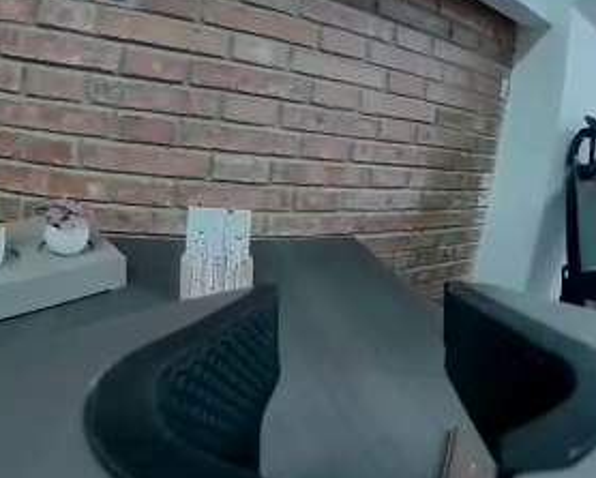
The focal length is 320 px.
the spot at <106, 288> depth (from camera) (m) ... 0.459
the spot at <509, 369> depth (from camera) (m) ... 0.065
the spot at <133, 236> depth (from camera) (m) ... 0.624
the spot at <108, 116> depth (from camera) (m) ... 0.522
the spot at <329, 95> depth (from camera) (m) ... 0.627
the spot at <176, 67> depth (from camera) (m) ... 0.519
